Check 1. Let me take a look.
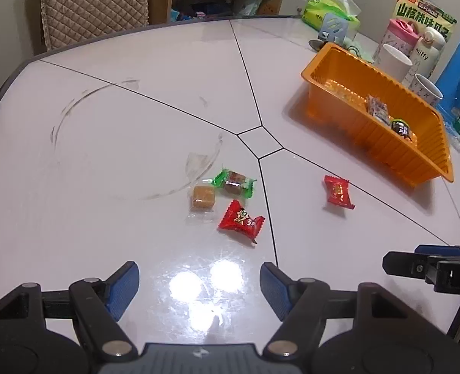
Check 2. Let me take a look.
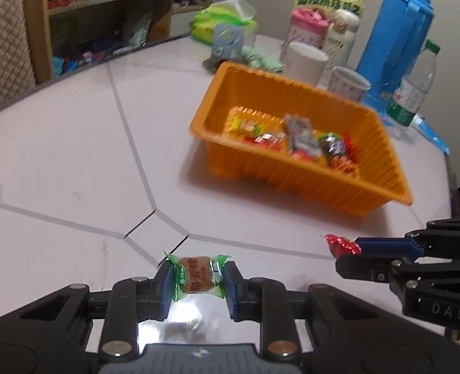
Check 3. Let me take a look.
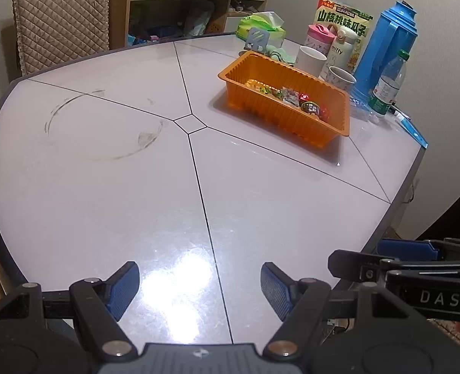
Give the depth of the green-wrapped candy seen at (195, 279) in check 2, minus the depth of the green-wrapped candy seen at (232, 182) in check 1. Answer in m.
-0.148 metres.
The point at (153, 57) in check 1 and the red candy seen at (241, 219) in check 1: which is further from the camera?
The point at (153, 57) in check 1.
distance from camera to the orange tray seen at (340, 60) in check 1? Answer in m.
Approx. 0.485 metres.
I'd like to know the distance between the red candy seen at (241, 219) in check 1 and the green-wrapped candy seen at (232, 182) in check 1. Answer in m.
Approx. 0.044 metres.
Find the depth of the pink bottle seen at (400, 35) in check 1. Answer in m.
Approx. 0.552 metres.
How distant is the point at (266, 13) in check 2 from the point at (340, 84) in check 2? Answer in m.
Approx. 0.934 metres.
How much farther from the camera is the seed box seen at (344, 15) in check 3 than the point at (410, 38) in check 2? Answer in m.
0.336 metres.
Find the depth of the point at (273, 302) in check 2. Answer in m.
Approx. 0.086 metres.
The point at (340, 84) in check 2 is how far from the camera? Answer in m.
Approx. 0.509 metres.
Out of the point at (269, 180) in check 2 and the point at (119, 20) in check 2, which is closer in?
The point at (269, 180) in check 2.
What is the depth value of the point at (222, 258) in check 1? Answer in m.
Approx. 0.262 metres.
